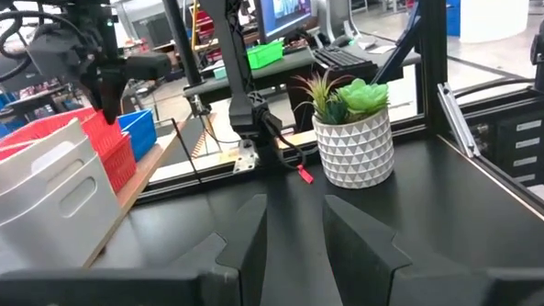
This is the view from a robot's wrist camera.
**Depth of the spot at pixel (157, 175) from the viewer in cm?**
75.5 centimetres.

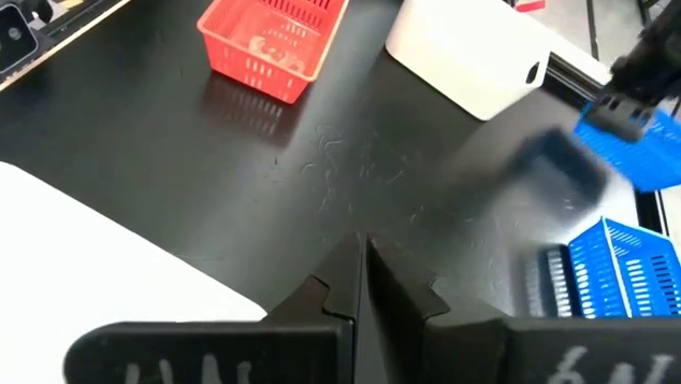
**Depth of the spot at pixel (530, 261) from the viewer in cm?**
39.7 centimetres.

